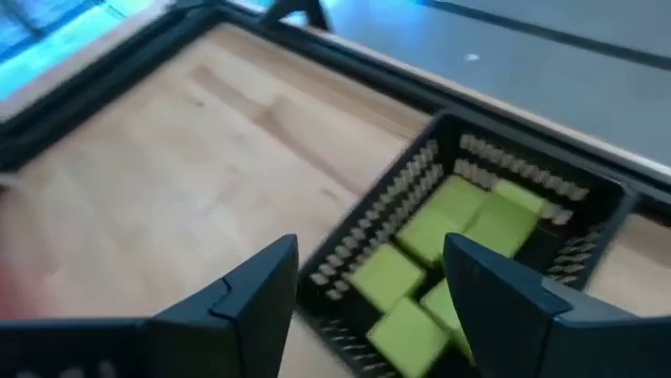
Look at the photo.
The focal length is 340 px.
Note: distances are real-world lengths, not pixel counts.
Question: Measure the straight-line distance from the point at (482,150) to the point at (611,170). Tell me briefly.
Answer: It comes to 3in.

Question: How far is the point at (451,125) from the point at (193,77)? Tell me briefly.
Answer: Around 13in, point to point.

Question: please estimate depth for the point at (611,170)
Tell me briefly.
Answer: The point at (611,170) sits about 8in away.

